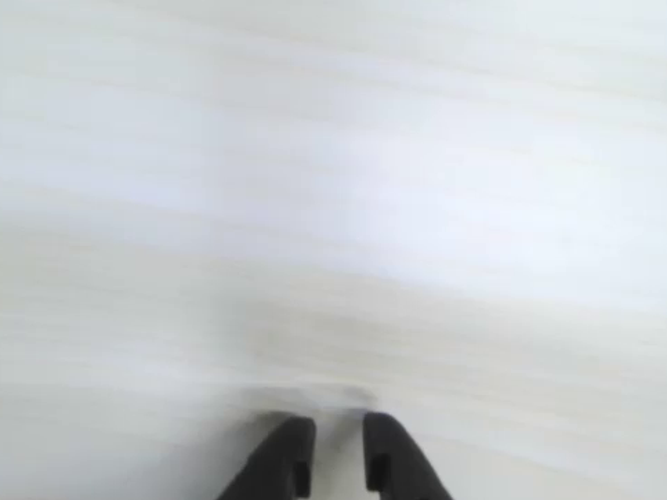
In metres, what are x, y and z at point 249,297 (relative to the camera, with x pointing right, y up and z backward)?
(-0.022, -0.012, -0.121)

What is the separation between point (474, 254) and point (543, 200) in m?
0.023

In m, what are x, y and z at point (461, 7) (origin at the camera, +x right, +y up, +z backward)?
(0.032, 0.062, -0.133)

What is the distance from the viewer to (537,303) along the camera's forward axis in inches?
5.19

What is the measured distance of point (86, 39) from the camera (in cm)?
11.8

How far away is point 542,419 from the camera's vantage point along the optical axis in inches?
5.12

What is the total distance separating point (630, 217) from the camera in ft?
0.449

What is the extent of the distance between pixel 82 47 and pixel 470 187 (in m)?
0.105

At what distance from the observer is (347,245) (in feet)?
0.411

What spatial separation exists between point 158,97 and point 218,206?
3.1cm

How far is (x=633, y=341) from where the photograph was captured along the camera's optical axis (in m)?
0.135

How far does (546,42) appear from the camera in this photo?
0.447 feet

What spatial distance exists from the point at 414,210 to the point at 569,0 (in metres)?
0.068

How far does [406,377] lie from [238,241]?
0.056 metres

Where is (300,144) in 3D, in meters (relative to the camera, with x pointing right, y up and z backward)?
(-0.009, 0.027, -0.125)

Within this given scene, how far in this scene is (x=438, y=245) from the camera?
5.08 inches

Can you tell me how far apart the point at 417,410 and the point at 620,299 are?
2.38 inches

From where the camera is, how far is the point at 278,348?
0.121m
